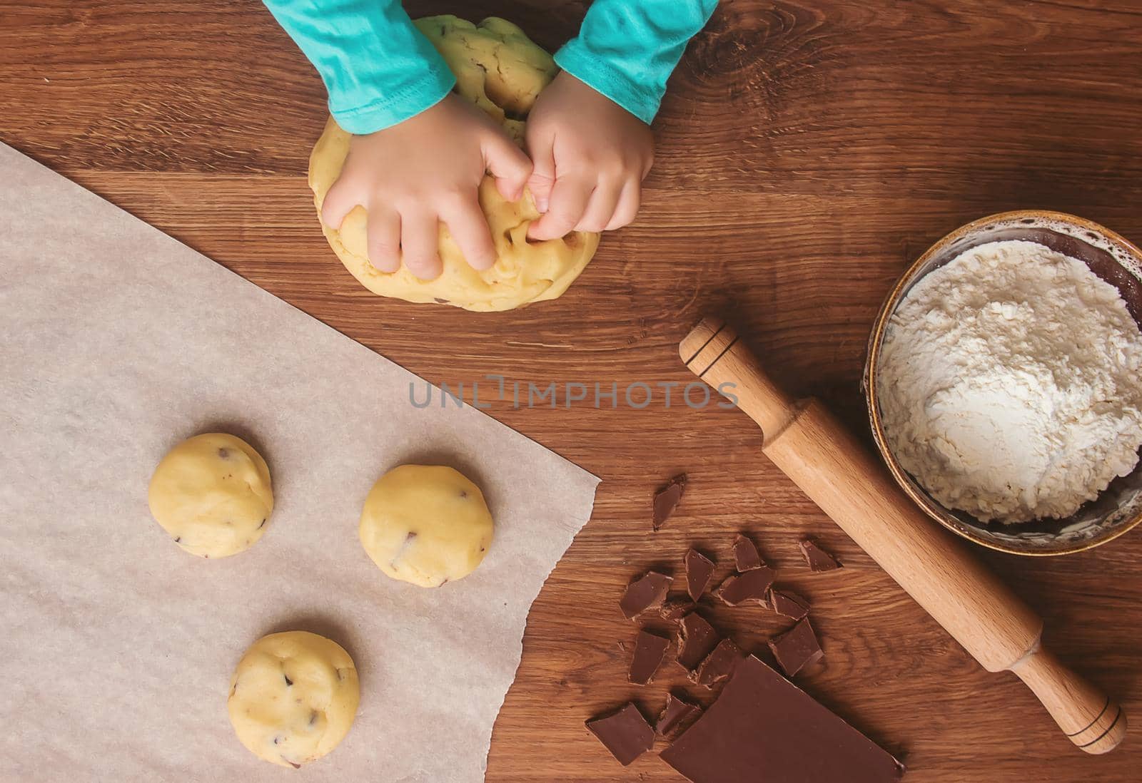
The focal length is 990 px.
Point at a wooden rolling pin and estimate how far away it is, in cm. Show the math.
Location: (905, 538)
Opposite edges: (692, 332), (1117, 743)
Apparent span = √((1117 - 692)² + (743 - 332)²) = 591 px
Actual span ≈ 27.1 cm
Depth = focal length × actual span / apparent span = 990 × 27.1 / 591 = 45.4 cm
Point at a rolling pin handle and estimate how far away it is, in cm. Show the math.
Location: (736, 374)
Opposite edges: (692, 330), (787, 425)
Apparent span = √((787 - 692)² + (425 - 330)²) = 134 px
Actual span ≈ 6.2 cm
Depth = focal length × actual span / apparent span = 990 × 6.2 / 134 = 45.8 cm
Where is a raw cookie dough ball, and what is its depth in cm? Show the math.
Location: (508, 103)
Opposite edges: (460, 306), (483, 21)
Apparent span = √((483 - 460)² + (306 - 21)²) = 286 px
Actual span ≈ 12.2 cm
Depth = focal length × actual span / apparent span = 990 × 12.2 / 286 = 42.2 cm
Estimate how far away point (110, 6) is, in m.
0.470
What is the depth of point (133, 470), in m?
0.484
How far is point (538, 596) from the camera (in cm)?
49.4
